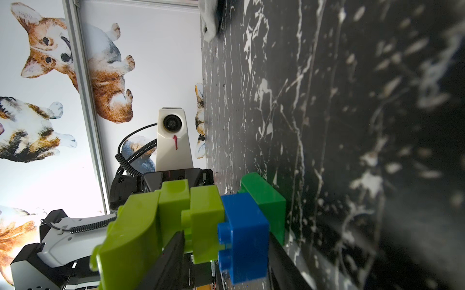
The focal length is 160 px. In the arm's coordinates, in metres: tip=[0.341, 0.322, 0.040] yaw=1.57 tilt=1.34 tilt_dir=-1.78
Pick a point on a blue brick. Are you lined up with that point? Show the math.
Blue brick: at (241, 236)
Where the gripper would land if lowered vertically: (227, 239)
Offset right in the picture ≈ 0.017 m
Offset up in the picture ≈ 0.018 m
Picture right, in the arm's axes = (cos(yaw), sin(yaw)) = (cos(1.57), sin(1.57)) = (0.001, 1.000)
Picture up, in the arm's axes = (-sin(yaw), cos(yaw)) = (-1.000, 0.001)
Move = offset right × picture right + offset up × picture up = 0.017 × (0.001, 1.000) + 0.018 × (-1.000, 0.001) = (-0.018, 0.017) m
Target = tip + move = (0.341, 0.322) + (-0.018, 0.017) = (0.323, 0.339) m
Length of the move = √((-0.018)² + 0.017²) = 0.025 m
Lined up (within 0.02 m)? 0.025 ≥ 0.02, so no
